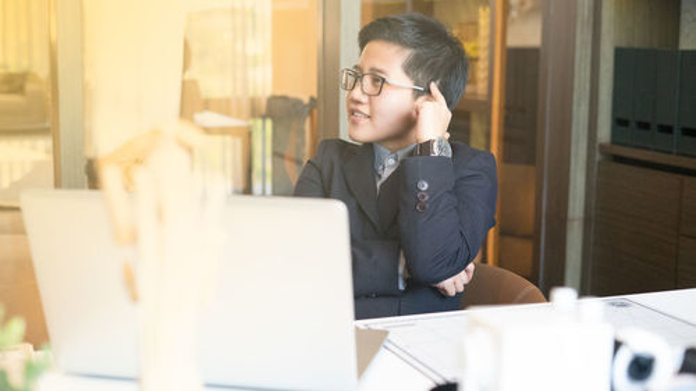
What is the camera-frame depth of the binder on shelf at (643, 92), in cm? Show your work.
Opposite edges: (645, 48), (643, 148)
Physical span across the view ≈ 36.2 cm
Span in the image = √((645 − 643)² + (148 − 48)²) = 100 px
Focal length ≈ 940 px
Distance = focal length × physical span / span in the image = 940 × 36.2 / 100 = 340.3 cm
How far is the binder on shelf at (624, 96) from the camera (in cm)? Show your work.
Opposite edges: (625, 47), (620, 144)
Physical span across the view ≈ 36.3 cm
Span in the image = √((625 − 620)² + (144 − 47)²) = 97 px
Distance = focal length × physical span / span in the image = 940 × 36.3 / 97 = 351.8 cm
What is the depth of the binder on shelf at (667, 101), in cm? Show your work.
Opposite edges: (667, 49), (663, 151)
Physical span across the view ≈ 35.7 cm
Span in the image = √((667 − 663)² + (151 − 49)²) = 102 px
Distance = focal length × physical span / span in the image = 940 × 35.7 / 102 = 329.0 cm
